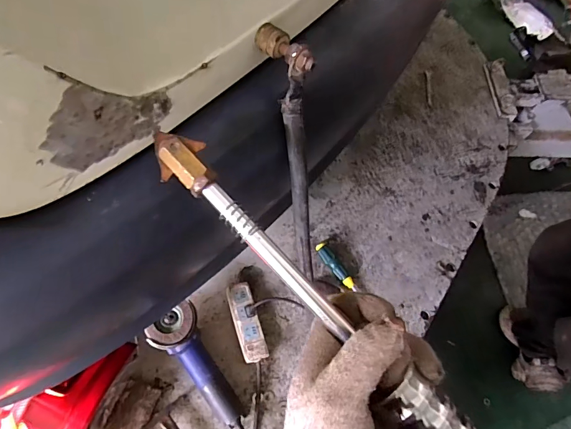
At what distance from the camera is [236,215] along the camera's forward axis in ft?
0.960

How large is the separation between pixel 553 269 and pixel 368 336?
108.6cm

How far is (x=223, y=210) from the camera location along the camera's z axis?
292 millimetres

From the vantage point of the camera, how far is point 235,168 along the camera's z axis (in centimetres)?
36.8

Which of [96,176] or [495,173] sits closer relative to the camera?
[96,176]

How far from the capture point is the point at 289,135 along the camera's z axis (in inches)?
15.31

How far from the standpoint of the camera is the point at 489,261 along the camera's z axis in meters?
1.548

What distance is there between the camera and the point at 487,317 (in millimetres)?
1476

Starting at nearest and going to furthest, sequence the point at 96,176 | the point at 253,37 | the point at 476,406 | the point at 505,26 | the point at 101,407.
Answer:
the point at 96,176
the point at 253,37
the point at 101,407
the point at 476,406
the point at 505,26

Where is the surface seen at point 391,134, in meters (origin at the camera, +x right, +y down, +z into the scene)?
(0.316, -0.239, 1.165)

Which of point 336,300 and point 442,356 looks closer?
point 336,300

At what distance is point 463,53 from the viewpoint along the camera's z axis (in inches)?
52.56

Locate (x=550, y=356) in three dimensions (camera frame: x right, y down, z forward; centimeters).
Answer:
(78.0, 41.9, 116.5)

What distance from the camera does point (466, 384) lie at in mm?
1361

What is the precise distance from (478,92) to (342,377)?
127.8cm

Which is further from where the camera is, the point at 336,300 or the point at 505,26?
the point at 505,26

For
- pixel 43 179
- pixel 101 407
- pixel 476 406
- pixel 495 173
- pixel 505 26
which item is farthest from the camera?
pixel 505 26

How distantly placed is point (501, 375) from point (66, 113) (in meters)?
1.582

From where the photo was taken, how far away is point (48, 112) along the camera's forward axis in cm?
23.4

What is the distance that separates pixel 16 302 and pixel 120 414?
0.572m

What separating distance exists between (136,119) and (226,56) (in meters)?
0.095

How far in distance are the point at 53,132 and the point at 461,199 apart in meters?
1.039

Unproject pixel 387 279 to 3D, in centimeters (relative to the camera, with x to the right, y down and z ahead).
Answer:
(24.7, 15.6, 95.0)
